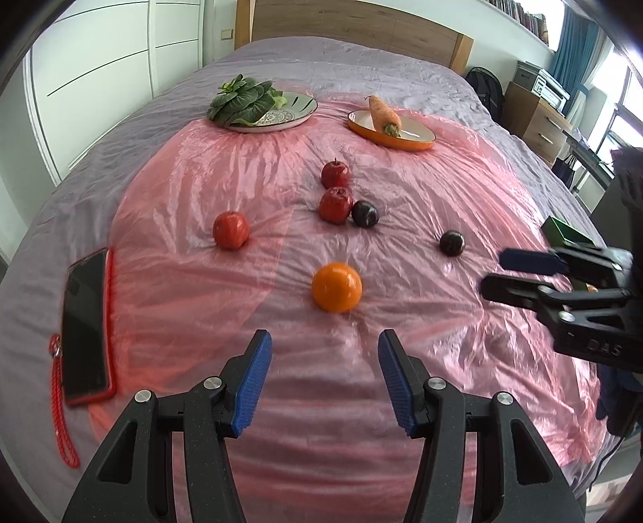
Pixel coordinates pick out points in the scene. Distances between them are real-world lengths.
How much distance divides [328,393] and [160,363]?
121 mm

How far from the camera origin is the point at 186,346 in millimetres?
150

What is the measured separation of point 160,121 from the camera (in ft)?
1.14

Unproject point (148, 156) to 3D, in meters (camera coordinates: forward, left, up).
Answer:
(0.268, 0.258, 0.169)

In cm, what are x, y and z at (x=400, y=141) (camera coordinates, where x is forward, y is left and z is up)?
(34.9, -12.7, 21.1)

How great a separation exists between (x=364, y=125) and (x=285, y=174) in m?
0.23

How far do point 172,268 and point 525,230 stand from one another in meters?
0.44

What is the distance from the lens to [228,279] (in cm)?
18.3

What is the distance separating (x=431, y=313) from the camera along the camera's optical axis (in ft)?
0.62

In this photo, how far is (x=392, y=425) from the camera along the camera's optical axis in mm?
135

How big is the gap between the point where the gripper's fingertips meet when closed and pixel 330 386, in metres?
0.04

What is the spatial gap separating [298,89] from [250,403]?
1.962 feet

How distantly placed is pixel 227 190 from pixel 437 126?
453 millimetres

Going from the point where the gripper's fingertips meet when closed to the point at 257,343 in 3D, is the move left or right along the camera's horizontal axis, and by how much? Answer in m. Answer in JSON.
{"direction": "left", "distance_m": 0.029}

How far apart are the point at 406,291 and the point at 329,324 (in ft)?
0.24

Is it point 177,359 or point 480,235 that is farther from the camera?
point 480,235

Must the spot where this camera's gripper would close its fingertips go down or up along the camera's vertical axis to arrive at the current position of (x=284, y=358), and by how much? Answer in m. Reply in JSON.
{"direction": "down", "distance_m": 0.024}

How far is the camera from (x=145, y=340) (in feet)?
0.49

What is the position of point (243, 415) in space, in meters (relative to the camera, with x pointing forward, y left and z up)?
(0.069, 0.027, -0.048)

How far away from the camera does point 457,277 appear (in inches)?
8.46

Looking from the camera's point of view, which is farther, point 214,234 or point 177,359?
point 214,234

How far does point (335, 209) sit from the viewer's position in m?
0.23

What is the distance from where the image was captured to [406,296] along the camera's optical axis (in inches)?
7.78

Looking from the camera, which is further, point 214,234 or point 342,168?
point 342,168

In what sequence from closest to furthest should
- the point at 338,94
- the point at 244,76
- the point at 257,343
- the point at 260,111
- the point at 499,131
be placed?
the point at 257,343 < the point at 260,111 < the point at 338,94 < the point at 244,76 < the point at 499,131

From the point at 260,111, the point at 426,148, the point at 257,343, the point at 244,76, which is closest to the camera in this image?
the point at 257,343

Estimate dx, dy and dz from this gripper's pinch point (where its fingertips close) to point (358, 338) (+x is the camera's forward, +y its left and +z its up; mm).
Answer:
(42, -26, -14)
